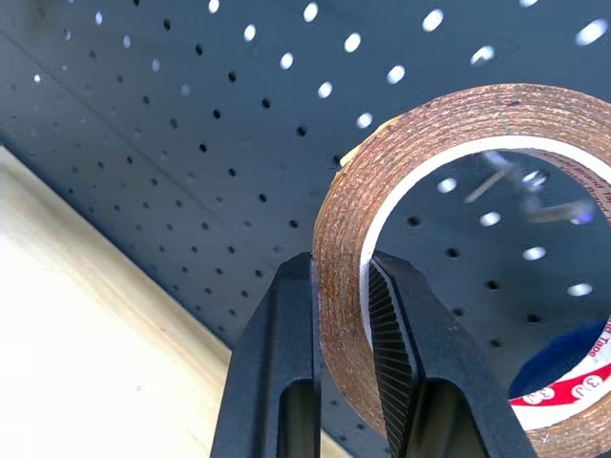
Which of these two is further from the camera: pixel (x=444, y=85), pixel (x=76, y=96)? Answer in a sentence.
Given pixel (x=444, y=85) and pixel (x=76, y=96), the farther one from the lens is pixel (x=76, y=96).
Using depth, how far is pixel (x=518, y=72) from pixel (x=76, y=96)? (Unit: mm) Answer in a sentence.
The 3D distance between pixel (x=518, y=72) and pixel (x=76, y=96) comes to 253 mm.
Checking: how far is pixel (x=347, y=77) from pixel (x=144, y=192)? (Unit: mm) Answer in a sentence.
Measured in 3D, the distance from pixel (x=347, y=77) to pixel (x=144, y=192) is 165 mm.
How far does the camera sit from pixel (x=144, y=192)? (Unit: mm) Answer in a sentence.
The camera's distance to pixel (x=144, y=192) comes out to 256 mm.
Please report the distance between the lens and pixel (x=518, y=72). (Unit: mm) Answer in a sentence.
The distance between the lens and pixel (x=518, y=72) is 131 mm.
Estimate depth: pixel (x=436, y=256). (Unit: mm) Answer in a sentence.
Pixel (x=436, y=256) lies at roughly 166 mm from the camera.
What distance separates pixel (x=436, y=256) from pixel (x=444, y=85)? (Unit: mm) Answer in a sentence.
The distance separating pixel (x=436, y=256) and pixel (x=444, y=85) is roughly 71 mm.
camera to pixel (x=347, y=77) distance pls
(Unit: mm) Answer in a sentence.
The distance between the lens and pixel (x=347, y=77) is 157 mm.
